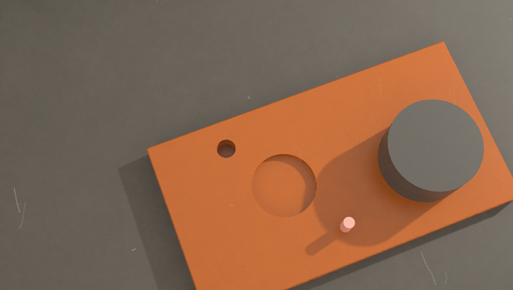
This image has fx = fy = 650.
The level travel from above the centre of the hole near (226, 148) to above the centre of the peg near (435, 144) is 9.3 cm.
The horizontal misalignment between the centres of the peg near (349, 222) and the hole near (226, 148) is 6.7 cm.
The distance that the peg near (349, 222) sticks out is 1.2 cm.
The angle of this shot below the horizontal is 74°.
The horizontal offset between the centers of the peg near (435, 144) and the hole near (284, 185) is 6.7 cm.
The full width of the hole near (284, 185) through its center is 3.0 cm.
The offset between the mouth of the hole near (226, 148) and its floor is 0.8 cm.
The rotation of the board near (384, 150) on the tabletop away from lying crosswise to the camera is 21°.
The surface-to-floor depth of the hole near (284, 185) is 0.3 cm.
